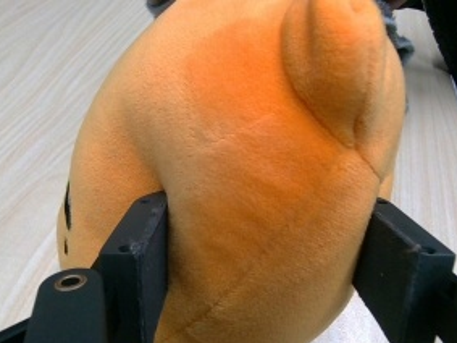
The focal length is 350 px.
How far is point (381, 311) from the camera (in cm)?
8.1
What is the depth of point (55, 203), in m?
0.201
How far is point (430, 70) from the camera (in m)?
0.298
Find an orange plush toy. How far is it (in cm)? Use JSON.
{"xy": [241, 162], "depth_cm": 7.6}
